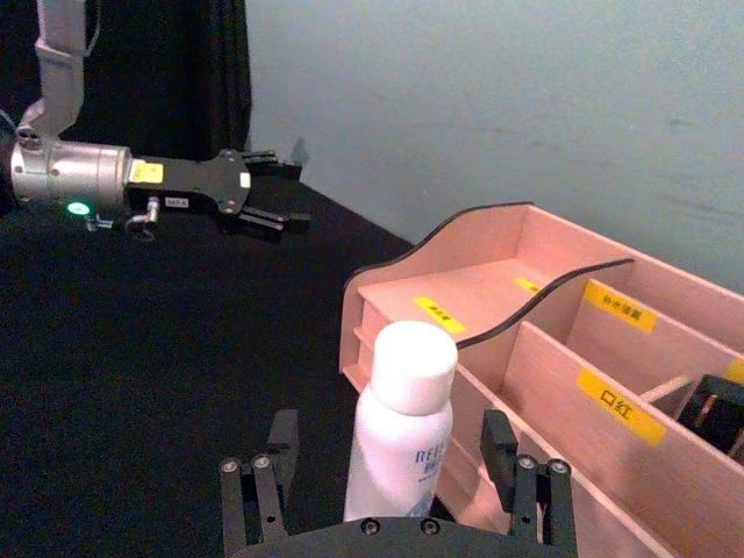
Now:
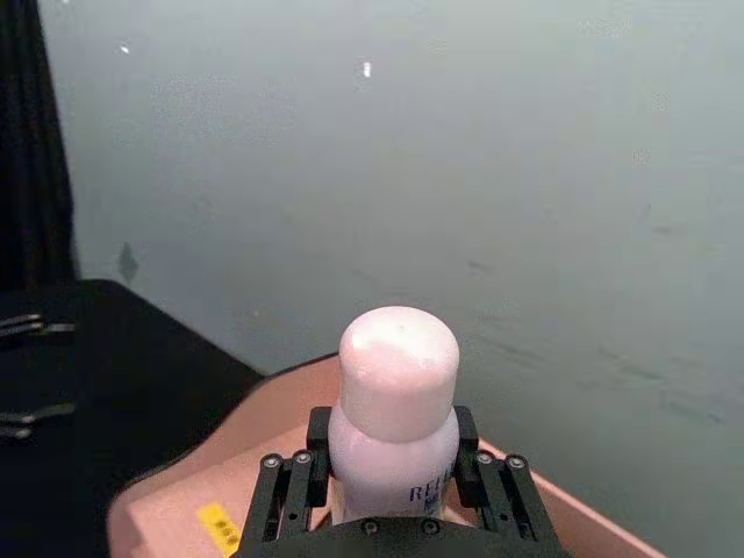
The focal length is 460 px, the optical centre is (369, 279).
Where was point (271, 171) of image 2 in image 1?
[459, 49]
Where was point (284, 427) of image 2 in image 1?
[471, 260]
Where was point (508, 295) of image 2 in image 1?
[711, 151]
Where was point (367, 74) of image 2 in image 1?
out of view
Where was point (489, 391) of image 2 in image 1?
[670, 252]
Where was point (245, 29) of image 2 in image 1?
out of view
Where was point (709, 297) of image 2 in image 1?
out of view
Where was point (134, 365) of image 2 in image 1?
[314, 231]
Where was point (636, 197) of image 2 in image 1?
out of view
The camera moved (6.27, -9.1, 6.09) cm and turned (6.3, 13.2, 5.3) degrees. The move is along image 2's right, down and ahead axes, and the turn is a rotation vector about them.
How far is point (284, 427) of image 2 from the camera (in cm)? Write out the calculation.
Match in image 1: (471, 260)
Lens distortion: small
With the camera's turn undone = (471, 260) rotated by (-6.3, -13.2, -5.3) degrees = (364, 306)
Disparity in y = 306 - 427 = -121 px
Pixels from centre = 306 - 279 = 27 px
Depth = (focal length × move down - pixels from centre × move ahead) / disparity = (460 × (-9.1) - 27 × 6.09) / (-121) = (-4186 - 164.43) / (-121) = -4350.43 / (-121) = 36.0 cm
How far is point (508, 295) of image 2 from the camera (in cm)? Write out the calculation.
Match in image 1: (711, 151)
Lens distortion: small
With the camera's turn undone = (711, 151) rotated by (-6.3, -13.2, -5.3) degrees = (554, 194)
Disparity in y = 194 - 295 = -101 px
Pixels from centre = 194 - 279 = -85 px
Depth = (focal length × move down - pixels from centre × move ahead) / disparity = (460 × (-9.1) - (-85) × 6.09) / (-101) = (-4186 - (-517.65)) / (-101) = -3668.35 / (-101) = 36.3 cm
